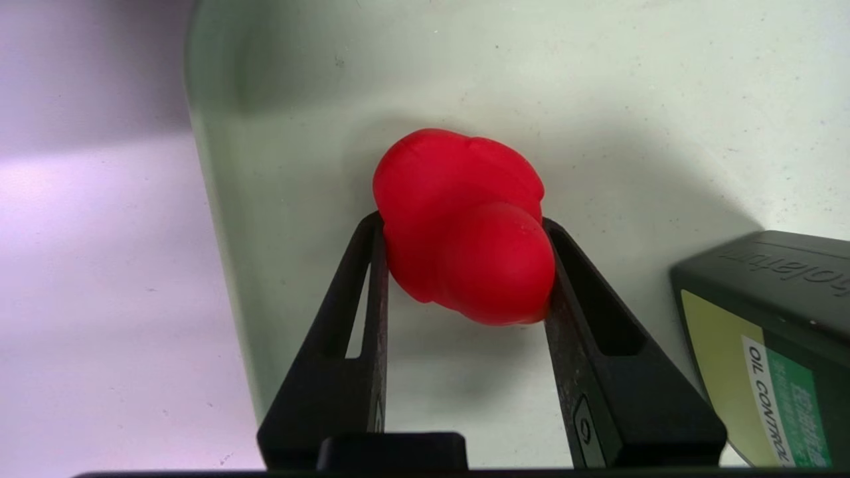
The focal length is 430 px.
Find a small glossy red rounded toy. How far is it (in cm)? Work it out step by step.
Location: (455, 184)
Endpoints: (450, 131), (477, 320)
Size in pixels = sqrt((477 - 450)^2 + (320 - 131)^2) = 191 px
Actual size: about 5.4 cm
Distance from the camera = focal length * actual size / size in pixels = 430 * 5.4 / 191 = 12.2 cm
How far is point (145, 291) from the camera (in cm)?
13.1
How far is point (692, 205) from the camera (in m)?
0.12
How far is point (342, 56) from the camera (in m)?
0.12
